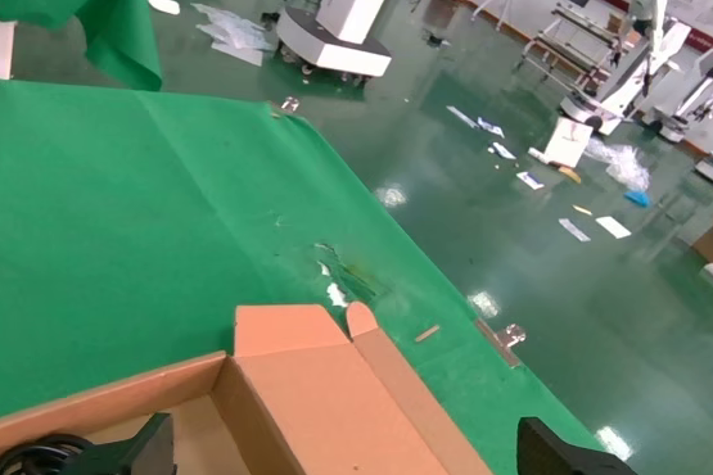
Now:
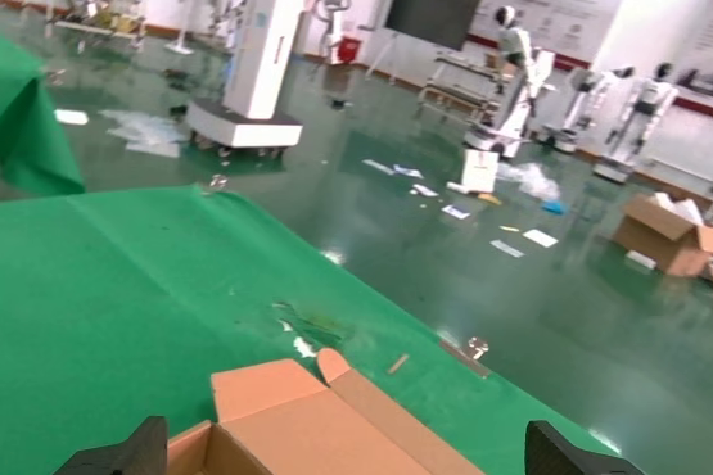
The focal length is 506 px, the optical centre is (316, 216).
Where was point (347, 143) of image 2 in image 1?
[434, 84]
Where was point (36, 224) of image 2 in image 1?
[104, 114]
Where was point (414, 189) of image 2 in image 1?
[492, 147]
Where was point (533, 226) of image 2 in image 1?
[609, 213]
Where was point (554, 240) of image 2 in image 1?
[627, 232]
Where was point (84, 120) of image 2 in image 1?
[176, 10]
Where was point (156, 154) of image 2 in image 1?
[239, 59]
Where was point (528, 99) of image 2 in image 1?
[644, 75]
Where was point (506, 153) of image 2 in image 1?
[602, 129]
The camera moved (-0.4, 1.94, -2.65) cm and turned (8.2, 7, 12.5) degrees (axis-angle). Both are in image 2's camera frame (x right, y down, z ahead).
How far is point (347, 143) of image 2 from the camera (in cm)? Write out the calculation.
Match in image 1: (434, 84)
Lens distortion: small
Corrected for the turn = (434, 84) rotated by (-8.2, -7, -12.5) degrees = (346, 146)
Shift in y = 146 - 143 = 3 px, too small to triangulate
Depth by eye: about 427.0 cm
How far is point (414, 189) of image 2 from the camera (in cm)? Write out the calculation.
Match in image 1: (492, 147)
Lens distortion: small
Corrected for the turn = (492, 147) rotated by (-8.2, -7, -12.5) degrees = (413, 192)
Shift in y = 192 - 189 = 3 px, too small to triangulate
Depth by eye: about 370.1 cm
